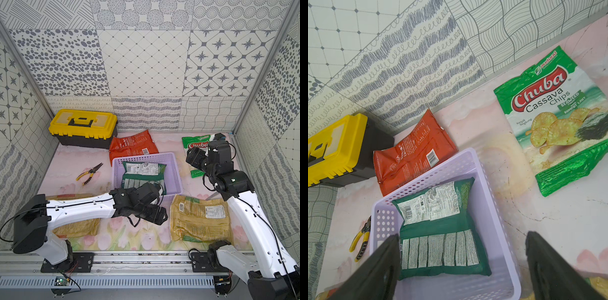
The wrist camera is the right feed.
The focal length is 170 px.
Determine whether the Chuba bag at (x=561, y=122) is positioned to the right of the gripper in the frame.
yes
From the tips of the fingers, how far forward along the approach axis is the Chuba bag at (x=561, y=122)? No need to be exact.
approximately 11 inches
